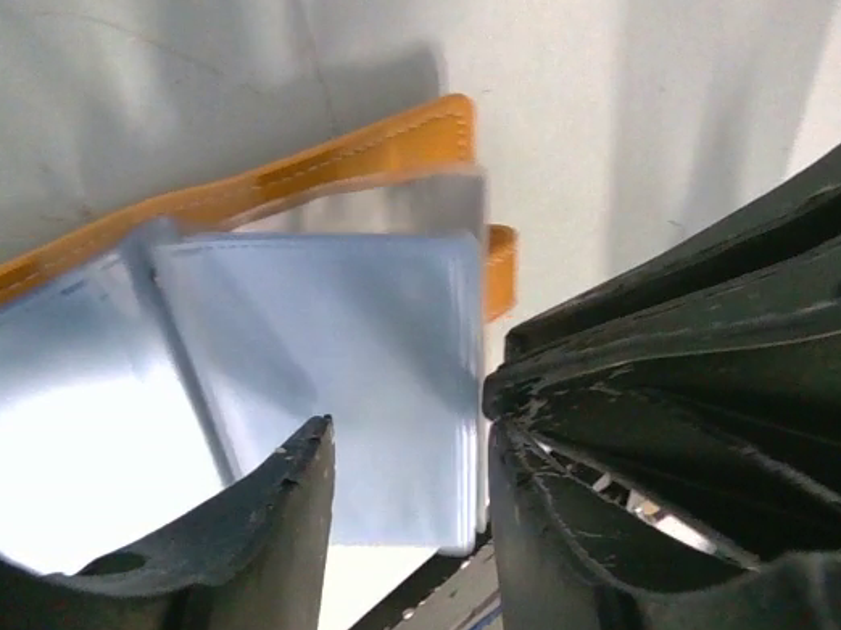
fingertips to the orange wallet along approach axis - 5.9 cm
the orange wallet side-to-side offset - 0.2 cm right
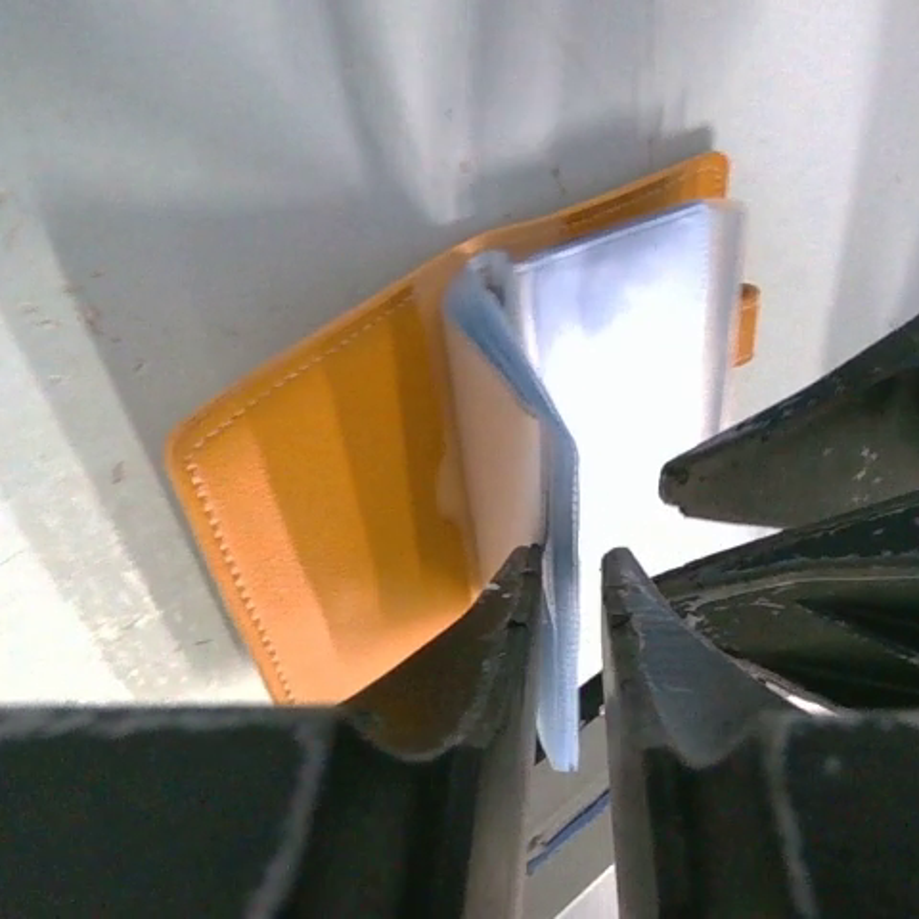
fingertips to the orange wallet along approach axis - 2.8 cm
the orange wallet side-to-side offset - 5.2 cm left
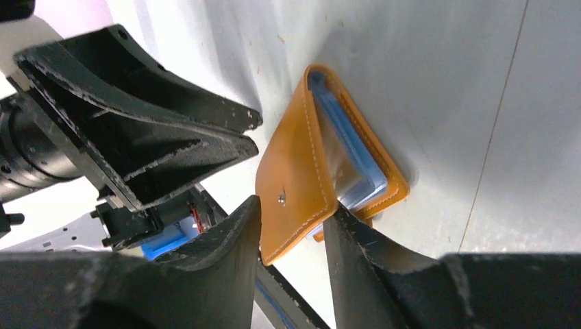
fingertips to the wallet located at (303, 166) along approach axis - 0.6 cm
the wallet located at (303, 166) side-to-side offset - 0.6 cm right
